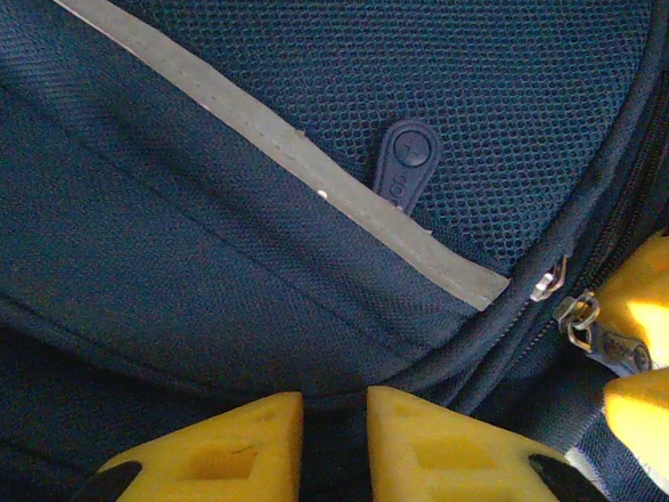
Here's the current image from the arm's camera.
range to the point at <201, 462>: 2.7 inches
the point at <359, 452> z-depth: 3.8 inches
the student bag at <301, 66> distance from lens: 3.5 inches
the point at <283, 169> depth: 3.4 inches
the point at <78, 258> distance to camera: 3.5 inches
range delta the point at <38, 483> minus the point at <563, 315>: -1.1 inches
